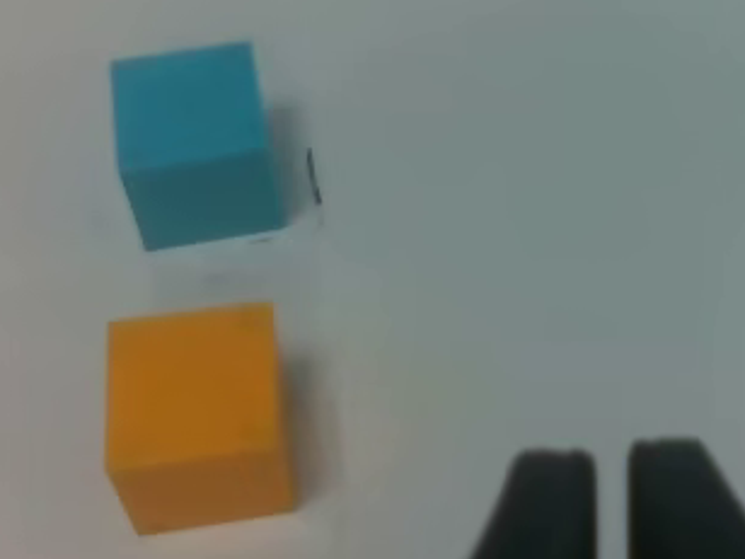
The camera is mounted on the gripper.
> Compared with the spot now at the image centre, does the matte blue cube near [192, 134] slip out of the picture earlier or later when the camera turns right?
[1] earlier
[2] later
1
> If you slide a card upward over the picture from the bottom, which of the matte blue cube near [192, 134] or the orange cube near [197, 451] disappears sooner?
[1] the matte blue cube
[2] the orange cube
2
